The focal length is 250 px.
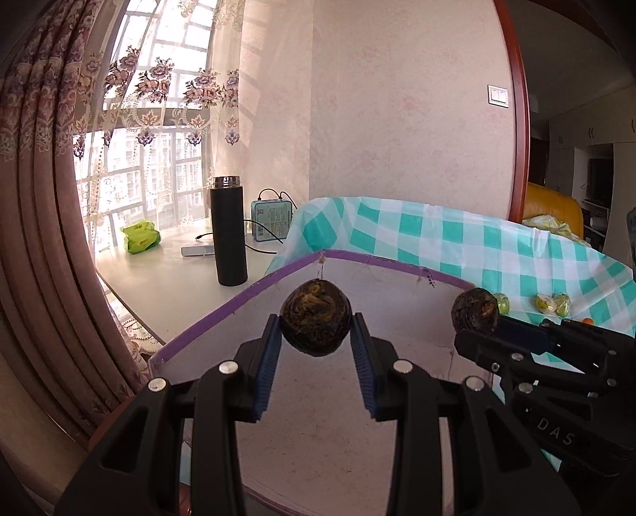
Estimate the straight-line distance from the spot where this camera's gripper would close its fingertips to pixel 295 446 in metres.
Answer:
0.175

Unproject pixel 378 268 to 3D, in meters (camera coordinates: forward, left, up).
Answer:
(0.364, -0.092, -0.010)

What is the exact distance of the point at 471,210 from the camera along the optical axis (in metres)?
0.835

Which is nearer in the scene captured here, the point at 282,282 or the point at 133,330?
the point at 282,282

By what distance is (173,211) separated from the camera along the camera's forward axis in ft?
3.441

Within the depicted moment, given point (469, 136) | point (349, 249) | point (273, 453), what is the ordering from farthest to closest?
point (469, 136) → point (349, 249) → point (273, 453)

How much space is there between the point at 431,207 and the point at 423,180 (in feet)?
1.287

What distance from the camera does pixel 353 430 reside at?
22.0 centimetres

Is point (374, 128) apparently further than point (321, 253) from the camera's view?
Yes

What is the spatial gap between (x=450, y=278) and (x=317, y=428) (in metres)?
0.258

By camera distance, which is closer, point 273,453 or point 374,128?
point 273,453

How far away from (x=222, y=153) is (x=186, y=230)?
1.281 feet

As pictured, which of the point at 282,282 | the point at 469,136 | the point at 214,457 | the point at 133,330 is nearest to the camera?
the point at 214,457

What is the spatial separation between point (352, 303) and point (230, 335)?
21.3 cm

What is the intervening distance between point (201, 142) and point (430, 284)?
1188 mm

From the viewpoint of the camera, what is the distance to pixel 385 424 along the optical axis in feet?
0.736

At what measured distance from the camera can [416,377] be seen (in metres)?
0.069

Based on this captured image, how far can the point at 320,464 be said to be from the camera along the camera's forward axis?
18.2 centimetres

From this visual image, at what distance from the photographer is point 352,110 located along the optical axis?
3.011 feet

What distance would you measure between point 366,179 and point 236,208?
72.7 centimetres

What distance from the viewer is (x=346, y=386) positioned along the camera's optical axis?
0.281 m

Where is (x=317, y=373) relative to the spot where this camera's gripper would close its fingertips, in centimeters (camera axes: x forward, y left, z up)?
(17.1, 0.0, -11.4)

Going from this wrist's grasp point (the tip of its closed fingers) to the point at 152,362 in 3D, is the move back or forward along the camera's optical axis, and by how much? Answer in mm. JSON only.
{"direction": "forward", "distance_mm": 26}

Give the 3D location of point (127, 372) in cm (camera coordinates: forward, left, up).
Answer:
(50.7, 56.5, -33.0)

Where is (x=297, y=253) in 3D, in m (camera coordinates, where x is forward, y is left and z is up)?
(0.370, 0.030, 0.013)

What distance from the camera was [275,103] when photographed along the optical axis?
2.693 ft

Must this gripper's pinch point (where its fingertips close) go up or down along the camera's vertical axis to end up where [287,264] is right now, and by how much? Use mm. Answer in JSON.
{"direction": "up", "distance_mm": 30}
